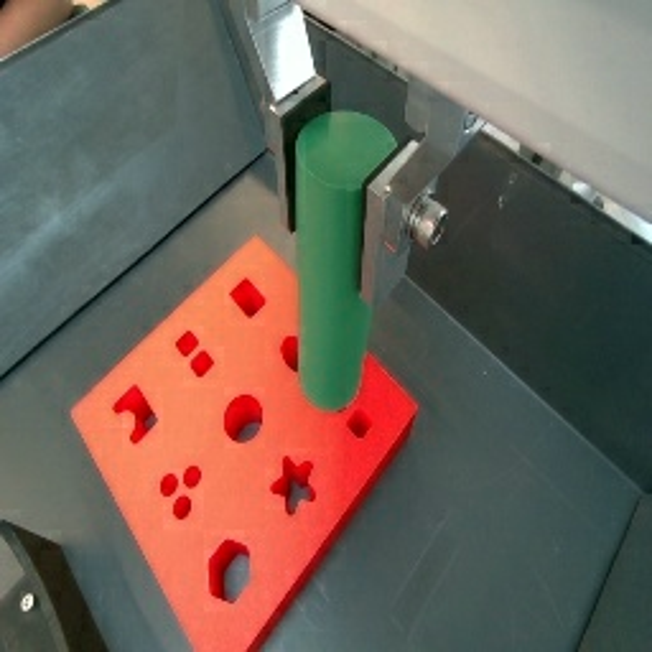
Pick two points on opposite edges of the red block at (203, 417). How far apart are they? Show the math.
Actual size ≈ 22.9 cm
Edges: (136, 346), (325, 546)
Apparent size = sqrt((325 - 136)^2 + (546 - 346)^2) = 275 px
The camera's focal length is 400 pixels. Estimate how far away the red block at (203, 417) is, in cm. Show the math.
Depth = focal length * actual size / apparent size = 400 * 22.9 / 275 = 33.3 cm
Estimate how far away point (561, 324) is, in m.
0.36
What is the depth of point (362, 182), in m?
0.11
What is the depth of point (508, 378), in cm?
41.4
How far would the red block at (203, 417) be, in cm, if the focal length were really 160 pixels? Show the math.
Depth = focal length * actual size / apparent size = 160 * 22.9 / 275 = 13.3 cm
